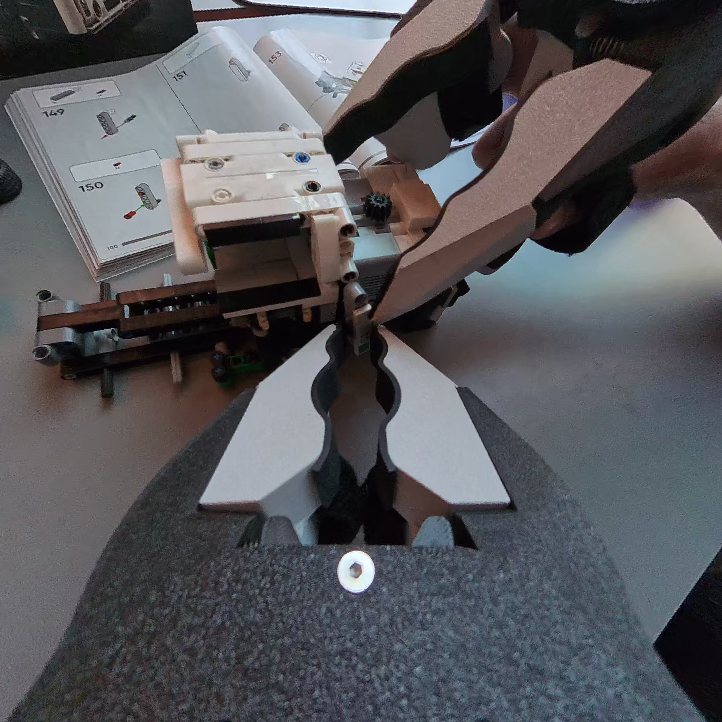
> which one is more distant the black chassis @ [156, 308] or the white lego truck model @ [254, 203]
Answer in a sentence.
It would be the black chassis.
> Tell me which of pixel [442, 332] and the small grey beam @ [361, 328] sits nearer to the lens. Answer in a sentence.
The small grey beam @ [361, 328] is nearer the lens.
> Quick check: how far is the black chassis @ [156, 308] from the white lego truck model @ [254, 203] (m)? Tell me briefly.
Looks like 0.095 m.
